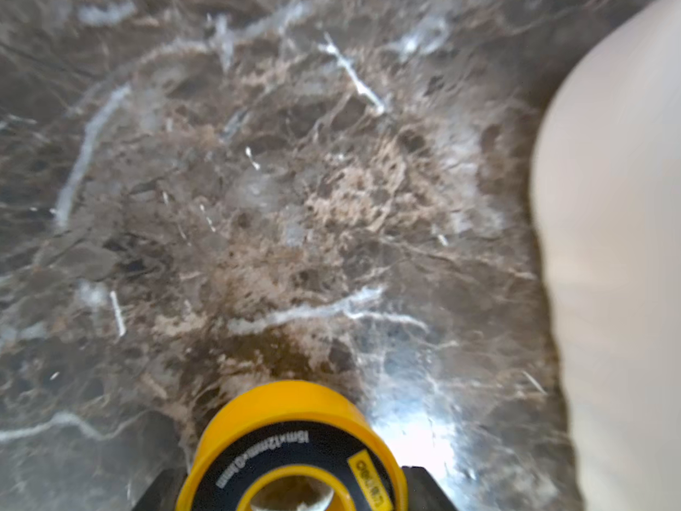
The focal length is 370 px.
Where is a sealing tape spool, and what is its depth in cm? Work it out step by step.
Position in the image: (289, 430)
Edge pixels: (180, 492), (406, 492)
Size in the image = 406 - 180 = 226 px
True size ≈ 5.1 cm
Distance = focal length × true size / size in the image = 370 × 5.1 / 226 = 8.3 cm
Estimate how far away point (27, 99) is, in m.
0.10
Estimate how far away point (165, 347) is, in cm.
10.9
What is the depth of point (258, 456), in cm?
8.1
